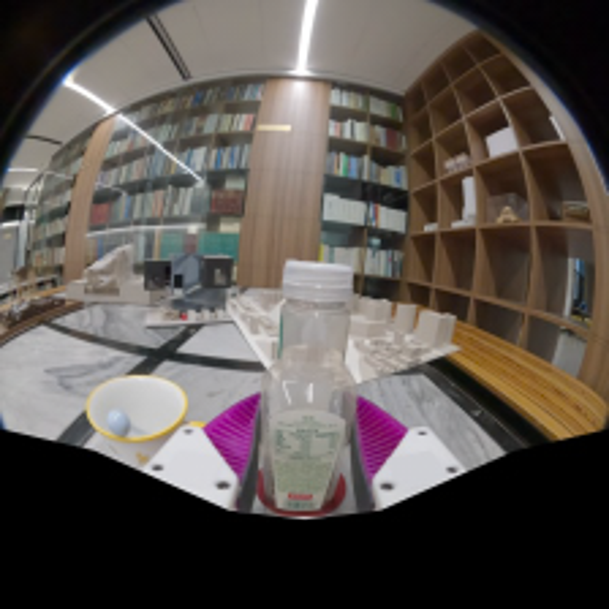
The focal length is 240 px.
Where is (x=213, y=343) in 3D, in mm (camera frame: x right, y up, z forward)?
(-217, -95, 531)

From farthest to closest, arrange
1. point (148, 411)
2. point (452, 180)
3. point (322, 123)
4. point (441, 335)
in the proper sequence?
point (322, 123) > point (452, 180) > point (441, 335) > point (148, 411)

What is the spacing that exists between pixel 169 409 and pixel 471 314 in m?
1.748

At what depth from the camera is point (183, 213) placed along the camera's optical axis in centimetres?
207.4

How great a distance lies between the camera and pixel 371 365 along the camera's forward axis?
1.569 ft

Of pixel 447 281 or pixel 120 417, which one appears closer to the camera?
pixel 120 417

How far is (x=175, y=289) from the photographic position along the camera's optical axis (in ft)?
2.193

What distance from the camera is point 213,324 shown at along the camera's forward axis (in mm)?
680

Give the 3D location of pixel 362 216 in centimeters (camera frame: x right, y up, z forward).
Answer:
(58.6, 88.4, 224.1)

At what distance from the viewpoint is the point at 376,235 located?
2565 millimetres

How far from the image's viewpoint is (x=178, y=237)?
6.907 ft

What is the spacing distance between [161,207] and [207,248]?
75.5 centimetres

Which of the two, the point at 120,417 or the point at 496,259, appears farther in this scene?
the point at 496,259

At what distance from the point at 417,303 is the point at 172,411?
8.503 feet

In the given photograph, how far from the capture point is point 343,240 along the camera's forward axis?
8.144ft

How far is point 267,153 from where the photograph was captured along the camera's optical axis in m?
2.026

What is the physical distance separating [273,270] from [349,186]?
124.6 cm

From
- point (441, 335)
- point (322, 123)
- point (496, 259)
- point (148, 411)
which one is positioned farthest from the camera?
point (322, 123)

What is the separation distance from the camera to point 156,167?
1.922 m

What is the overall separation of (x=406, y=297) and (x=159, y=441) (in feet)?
8.414

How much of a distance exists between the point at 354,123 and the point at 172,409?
2860mm

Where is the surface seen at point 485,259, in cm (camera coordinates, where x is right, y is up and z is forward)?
(127.1, 31.1, 129.0)

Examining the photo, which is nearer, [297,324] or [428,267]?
[297,324]
